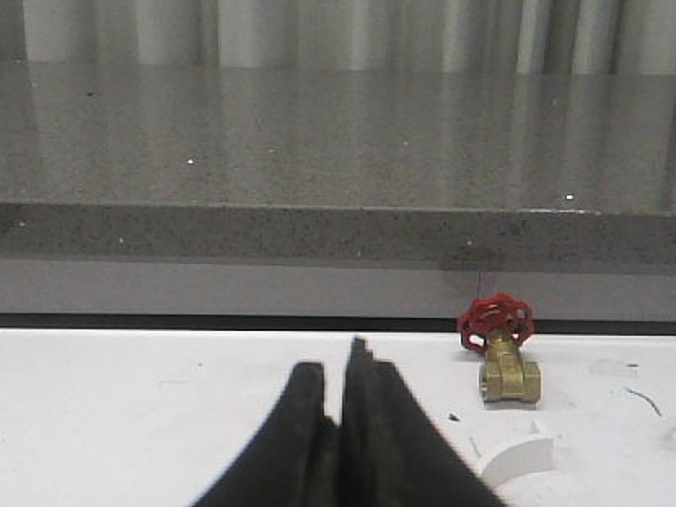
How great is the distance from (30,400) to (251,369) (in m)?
0.137

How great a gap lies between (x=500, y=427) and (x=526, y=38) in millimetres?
792

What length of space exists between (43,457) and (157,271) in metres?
0.170

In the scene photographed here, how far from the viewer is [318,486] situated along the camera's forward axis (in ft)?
0.295

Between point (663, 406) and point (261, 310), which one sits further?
point (261, 310)

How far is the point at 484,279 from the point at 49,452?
31.1cm

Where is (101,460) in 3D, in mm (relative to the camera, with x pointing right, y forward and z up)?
(-128, 440, -112)

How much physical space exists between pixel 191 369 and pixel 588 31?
84.7 centimetres

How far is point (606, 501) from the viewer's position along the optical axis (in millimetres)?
414

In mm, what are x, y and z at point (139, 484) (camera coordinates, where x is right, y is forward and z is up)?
(-103, 422, -120)

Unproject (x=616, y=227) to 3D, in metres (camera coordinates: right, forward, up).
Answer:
(0.194, 0.556, 0.018)

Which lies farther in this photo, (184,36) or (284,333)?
(184,36)

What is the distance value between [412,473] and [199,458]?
0.376m

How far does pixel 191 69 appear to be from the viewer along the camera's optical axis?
3.687ft

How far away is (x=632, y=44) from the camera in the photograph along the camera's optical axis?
1.156m

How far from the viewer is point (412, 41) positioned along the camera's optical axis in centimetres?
116.7

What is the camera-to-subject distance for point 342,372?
0.529 metres

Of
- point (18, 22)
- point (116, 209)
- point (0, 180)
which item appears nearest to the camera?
point (116, 209)

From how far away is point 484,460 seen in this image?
1.357 feet

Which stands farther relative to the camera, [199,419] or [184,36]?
[184,36]

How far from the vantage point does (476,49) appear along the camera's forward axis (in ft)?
3.771

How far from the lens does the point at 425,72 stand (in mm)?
1141

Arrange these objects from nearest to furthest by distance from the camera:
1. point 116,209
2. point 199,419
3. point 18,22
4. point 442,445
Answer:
point 442,445 < point 199,419 < point 116,209 < point 18,22
